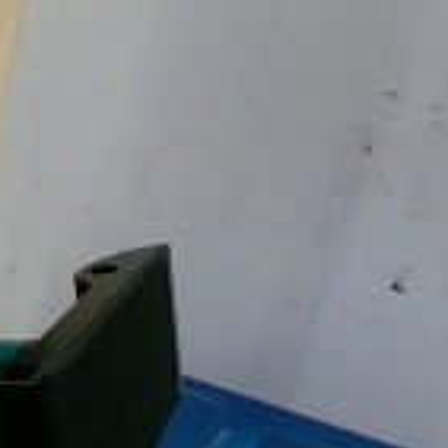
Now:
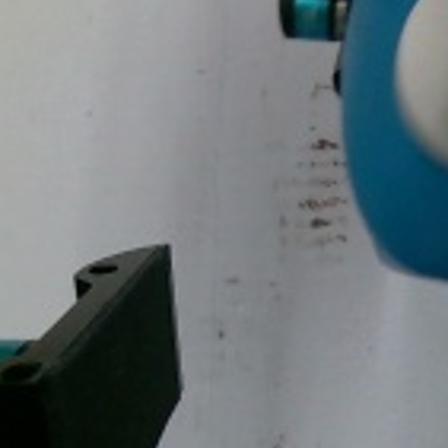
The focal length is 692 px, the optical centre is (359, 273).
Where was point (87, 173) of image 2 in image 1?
out of view
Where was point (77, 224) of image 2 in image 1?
out of view
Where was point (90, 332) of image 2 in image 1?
on the gripper
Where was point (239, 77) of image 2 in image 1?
out of view
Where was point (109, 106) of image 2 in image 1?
out of view
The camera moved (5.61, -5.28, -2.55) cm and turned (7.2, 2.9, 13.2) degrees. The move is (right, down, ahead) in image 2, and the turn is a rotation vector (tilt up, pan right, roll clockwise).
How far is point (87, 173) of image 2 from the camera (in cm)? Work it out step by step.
Same point in image 1: out of view, so can't triangulate
Depth ≈ 40.7 cm
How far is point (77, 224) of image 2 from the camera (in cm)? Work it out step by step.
Same point in image 1: out of view, so can't triangulate
Depth ≈ 40.7 cm
